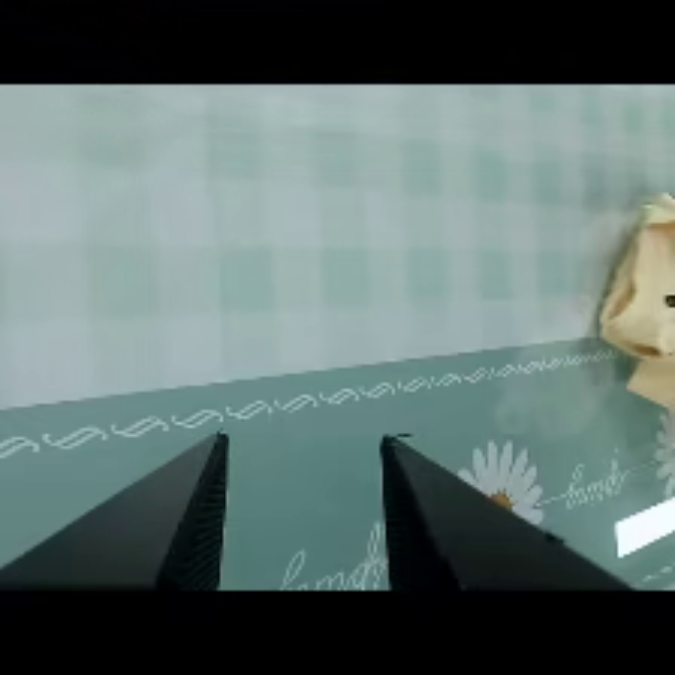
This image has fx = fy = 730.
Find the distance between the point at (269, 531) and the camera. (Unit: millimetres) 427 mm
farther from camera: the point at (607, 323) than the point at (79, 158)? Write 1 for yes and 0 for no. 1
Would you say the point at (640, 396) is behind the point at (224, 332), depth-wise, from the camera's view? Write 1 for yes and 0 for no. 1
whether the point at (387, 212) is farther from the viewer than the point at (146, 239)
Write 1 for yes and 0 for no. 1
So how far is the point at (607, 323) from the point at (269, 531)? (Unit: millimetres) 386 mm
